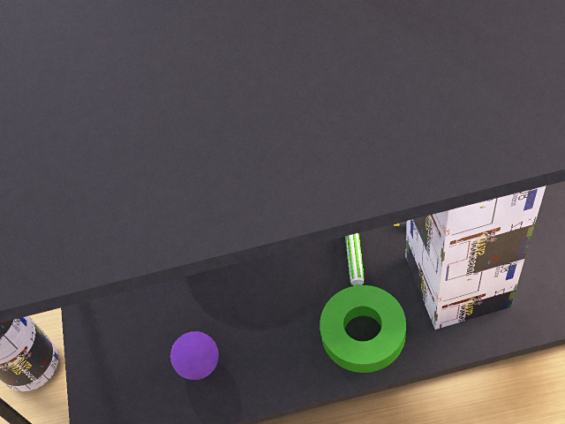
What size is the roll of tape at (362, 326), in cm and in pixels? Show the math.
Actual size ≈ 7.4 cm
Edges: (362, 285), (362, 372)
Size in pixels = 372 - 285 = 87 px
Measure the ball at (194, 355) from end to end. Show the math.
Actual size ≈ 3.8 cm
Edges: (194, 331), (194, 379)
Size in pixels = 379 - 331 = 48 px
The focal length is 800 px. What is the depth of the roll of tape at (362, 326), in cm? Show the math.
Distance = focal length * actual size / size in pixels = 800 * 7.4 / 87 = 68.0 cm
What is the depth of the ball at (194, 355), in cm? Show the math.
Distance = focal length * actual size / size in pixels = 800 * 3.8 / 48 = 63.3 cm
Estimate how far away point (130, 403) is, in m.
0.671
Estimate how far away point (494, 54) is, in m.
0.486
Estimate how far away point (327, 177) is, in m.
0.451
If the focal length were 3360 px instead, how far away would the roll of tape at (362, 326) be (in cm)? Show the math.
Distance = focal length * actual size / size in pixels = 3360 * 7.4 / 87 = 285.8 cm
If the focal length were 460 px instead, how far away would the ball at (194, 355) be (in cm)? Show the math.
Distance = focal length * actual size / size in pixels = 460 * 3.8 / 48 = 36.4 cm
